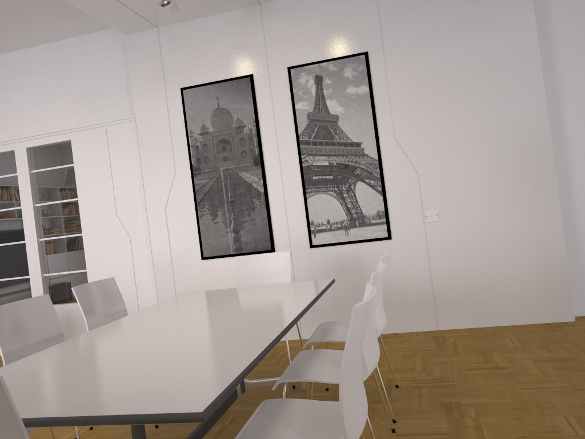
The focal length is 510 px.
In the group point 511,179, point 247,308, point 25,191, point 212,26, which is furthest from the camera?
point 25,191

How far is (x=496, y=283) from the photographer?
454 centimetres

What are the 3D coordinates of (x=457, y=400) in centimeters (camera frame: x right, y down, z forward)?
(98, 115, 302)

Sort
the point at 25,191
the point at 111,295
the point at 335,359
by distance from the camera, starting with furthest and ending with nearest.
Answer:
the point at 25,191, the point at 111,295, the point at 335,359

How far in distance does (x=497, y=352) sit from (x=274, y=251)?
7.21 ft

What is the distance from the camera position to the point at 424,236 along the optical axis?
4682 mm

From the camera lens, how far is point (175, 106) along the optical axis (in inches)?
206

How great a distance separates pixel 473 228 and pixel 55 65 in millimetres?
4819

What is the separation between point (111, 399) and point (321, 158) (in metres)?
3.56

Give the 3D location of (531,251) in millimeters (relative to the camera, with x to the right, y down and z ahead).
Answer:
(2110, 378, 4470)

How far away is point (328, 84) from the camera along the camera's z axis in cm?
484

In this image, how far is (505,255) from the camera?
4522 millimetres

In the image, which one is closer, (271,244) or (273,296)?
(273,296)

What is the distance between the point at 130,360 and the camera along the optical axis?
204 cm

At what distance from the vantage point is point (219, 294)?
12.0ft

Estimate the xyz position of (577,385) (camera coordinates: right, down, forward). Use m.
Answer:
(1.70, 1.05, 3.03)

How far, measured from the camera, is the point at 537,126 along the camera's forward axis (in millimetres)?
4441

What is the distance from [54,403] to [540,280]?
4.09m

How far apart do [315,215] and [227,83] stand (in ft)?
5.25

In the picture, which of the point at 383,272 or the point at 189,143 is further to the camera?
the point at 189,143

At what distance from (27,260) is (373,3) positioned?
4.72 metres

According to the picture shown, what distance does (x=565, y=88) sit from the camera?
178 inches

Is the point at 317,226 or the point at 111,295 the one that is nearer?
the point at 111,295
